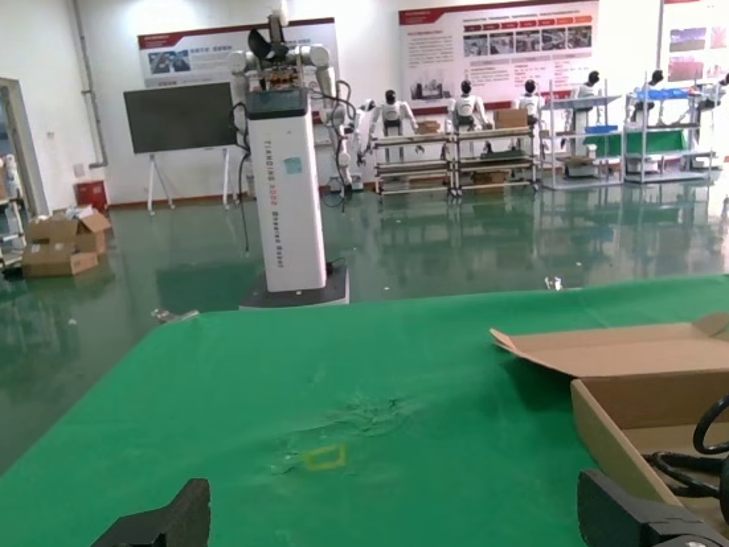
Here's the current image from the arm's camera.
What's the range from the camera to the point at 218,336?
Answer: Around 79.8 cm
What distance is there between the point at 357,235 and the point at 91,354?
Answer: Around 237.8 cm
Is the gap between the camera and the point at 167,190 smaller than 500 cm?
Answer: No
